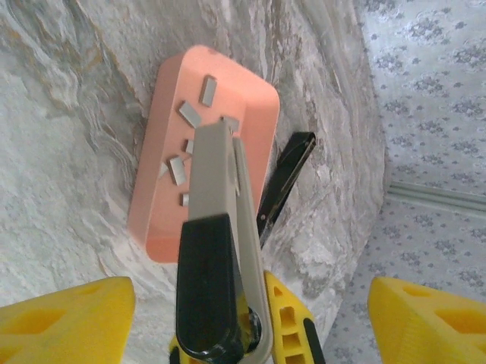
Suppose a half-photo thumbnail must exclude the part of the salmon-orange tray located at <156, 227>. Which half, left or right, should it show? right
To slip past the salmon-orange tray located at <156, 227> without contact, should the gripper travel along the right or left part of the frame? right
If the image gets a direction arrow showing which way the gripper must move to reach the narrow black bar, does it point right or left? right
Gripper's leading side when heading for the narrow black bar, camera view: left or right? right
